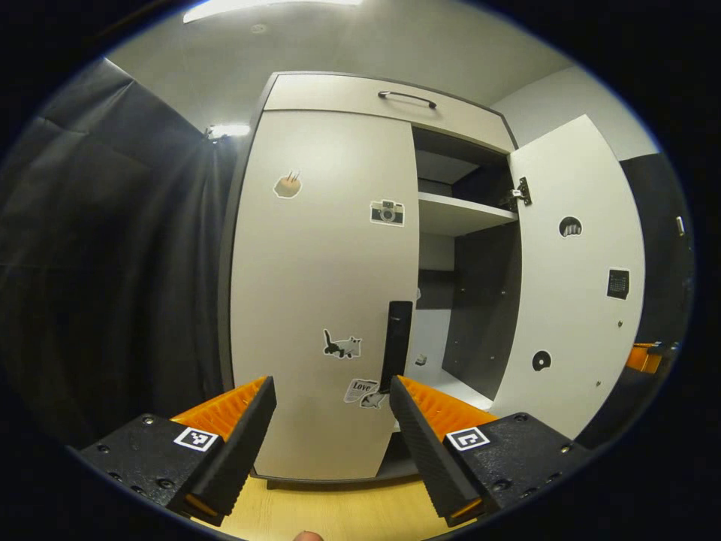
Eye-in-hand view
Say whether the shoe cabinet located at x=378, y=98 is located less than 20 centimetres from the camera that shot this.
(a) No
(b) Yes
(a) No
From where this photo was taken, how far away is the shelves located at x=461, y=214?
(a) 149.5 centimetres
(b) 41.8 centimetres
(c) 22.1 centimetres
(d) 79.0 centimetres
(b) 41.8 centimetres
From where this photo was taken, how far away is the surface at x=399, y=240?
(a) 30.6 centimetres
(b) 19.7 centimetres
(a) 30.6 centimetres
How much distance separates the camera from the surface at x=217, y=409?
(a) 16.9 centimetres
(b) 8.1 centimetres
(b) 8.1 centimetres
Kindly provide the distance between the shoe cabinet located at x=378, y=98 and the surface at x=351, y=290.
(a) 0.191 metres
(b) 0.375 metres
(b) 0.375 metres
